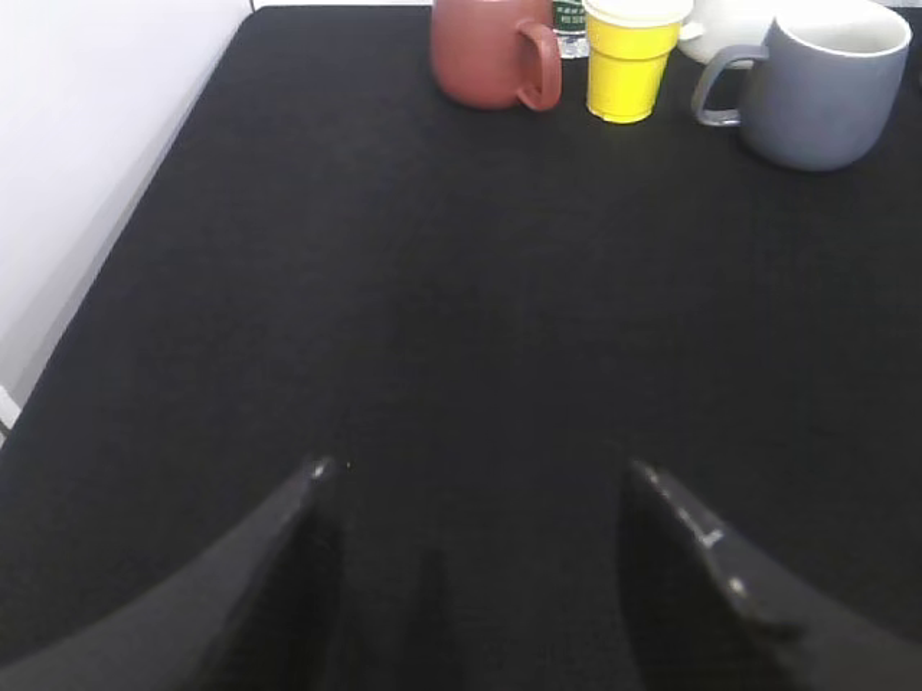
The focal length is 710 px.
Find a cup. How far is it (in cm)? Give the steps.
Location: (821, 85)
Edge pixels: (752, 46), (887, 113)
Span in pixels = sqrt((887 - 752)^2 + (113 - 46)^2) = 151 px
Real span: about 9.1 cm
Depth = focal length * real span / span in pixels = 710 * 9.1 / 151 = 42.8 cm
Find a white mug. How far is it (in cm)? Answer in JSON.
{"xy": [718, 25], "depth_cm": 54.4}
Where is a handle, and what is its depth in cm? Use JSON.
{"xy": [715, 118], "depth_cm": 48.4}
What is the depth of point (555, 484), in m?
0.320
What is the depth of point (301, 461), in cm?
32.9
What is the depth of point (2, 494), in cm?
32.2
